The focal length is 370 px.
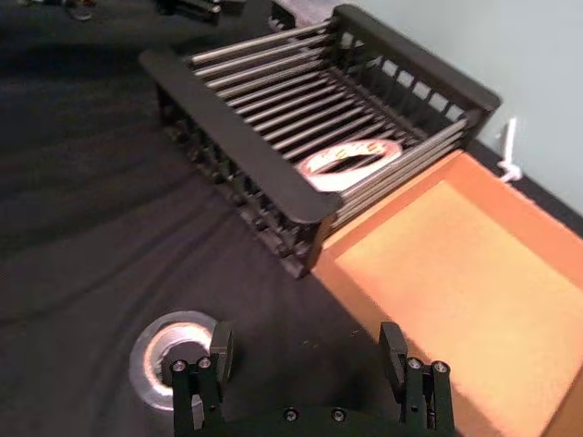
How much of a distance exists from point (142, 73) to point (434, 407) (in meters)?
0.446

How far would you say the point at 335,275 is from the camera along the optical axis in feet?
0.896

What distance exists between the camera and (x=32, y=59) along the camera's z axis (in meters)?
0.415

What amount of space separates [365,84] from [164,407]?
39.9 cm

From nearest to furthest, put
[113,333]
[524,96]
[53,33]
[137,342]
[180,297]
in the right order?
1. [137,342]
2. [113,333]
3. [180,297]
4. [524,96]
5. [53,33]

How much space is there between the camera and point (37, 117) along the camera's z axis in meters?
0.362

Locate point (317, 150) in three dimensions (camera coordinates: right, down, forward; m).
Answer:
(0.028, -0.073, 0.389)

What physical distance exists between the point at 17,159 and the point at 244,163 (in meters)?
0.231

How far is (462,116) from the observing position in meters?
0.332

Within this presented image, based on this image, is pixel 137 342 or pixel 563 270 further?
pixel 563 270

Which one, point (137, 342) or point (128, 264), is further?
point (128, 264)

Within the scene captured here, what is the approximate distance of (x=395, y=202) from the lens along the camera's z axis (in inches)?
12.67

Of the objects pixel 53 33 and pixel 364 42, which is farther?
pixel 53 33

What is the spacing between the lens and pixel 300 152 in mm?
369

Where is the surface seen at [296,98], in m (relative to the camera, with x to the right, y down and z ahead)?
(0.006, -0.144, 0.437)

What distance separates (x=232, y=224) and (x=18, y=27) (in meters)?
0.392

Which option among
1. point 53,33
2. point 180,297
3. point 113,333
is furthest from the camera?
point 53,33

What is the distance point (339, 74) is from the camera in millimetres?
457

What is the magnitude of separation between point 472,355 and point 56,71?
503 millimetres

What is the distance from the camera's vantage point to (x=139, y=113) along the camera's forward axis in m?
0.388

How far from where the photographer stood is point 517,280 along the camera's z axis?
32.4cm

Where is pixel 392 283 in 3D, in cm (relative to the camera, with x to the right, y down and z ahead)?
(8.4, 5.4, 30.3)

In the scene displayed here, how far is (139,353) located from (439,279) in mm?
241
